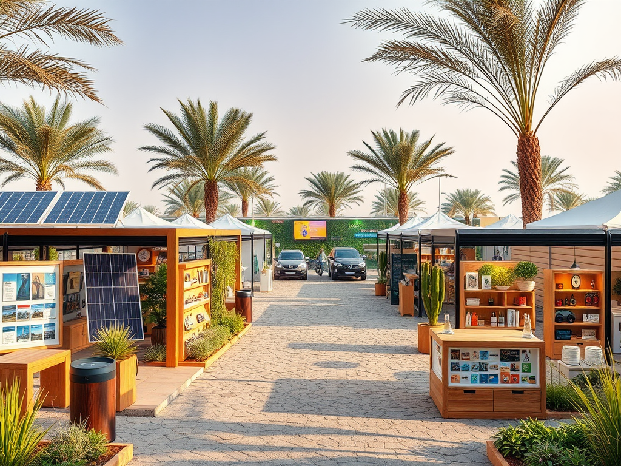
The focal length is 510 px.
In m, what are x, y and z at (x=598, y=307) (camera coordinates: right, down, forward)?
(5.56, 1.44, 9.90)

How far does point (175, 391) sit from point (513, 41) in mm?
11380

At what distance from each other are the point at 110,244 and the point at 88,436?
4.56 m

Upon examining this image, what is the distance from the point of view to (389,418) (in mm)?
6699

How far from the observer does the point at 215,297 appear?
11984 mm

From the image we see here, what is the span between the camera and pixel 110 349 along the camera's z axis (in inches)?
281

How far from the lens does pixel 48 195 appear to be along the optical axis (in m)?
10.2

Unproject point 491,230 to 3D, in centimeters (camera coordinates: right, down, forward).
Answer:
(325, -5, 920)

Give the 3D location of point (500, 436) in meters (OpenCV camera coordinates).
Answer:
(2.01, 2.16, 5.44)

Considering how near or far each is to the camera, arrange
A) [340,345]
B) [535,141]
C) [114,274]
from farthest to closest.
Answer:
[535,141] > [340,345] > [114,274]

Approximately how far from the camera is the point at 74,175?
22.2m

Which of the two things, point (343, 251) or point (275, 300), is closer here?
point (275, 300)

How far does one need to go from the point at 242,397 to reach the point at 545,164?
2941 centimetres

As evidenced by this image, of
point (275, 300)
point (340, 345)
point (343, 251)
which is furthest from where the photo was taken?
point (343, 251)

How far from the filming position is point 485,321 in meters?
11.2

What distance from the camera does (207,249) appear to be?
12742 mm

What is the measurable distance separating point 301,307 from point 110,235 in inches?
366

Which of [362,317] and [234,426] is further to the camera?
[362,317]

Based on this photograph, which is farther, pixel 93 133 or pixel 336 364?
pixel 93 133

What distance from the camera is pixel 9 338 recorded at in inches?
309

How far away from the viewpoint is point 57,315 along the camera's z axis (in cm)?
833

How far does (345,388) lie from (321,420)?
1526mm

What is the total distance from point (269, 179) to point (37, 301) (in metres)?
27.9
